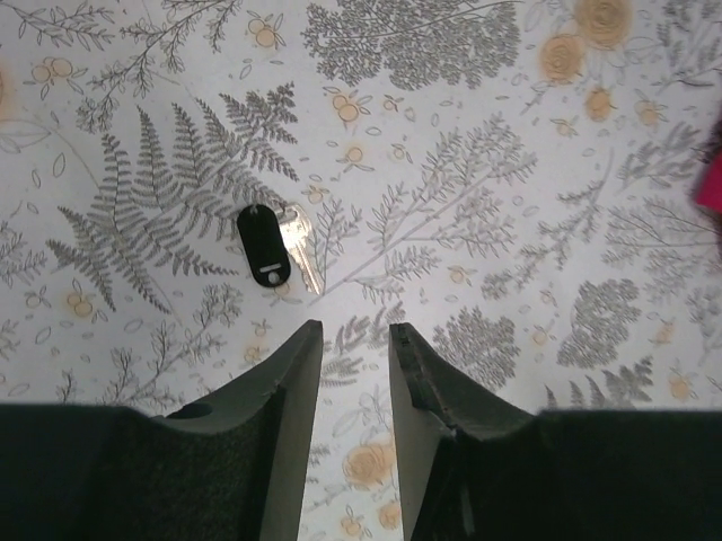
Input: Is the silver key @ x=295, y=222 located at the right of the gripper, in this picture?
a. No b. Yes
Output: a. No
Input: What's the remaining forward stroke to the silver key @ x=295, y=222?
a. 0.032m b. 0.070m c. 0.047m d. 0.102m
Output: d. 0.102m
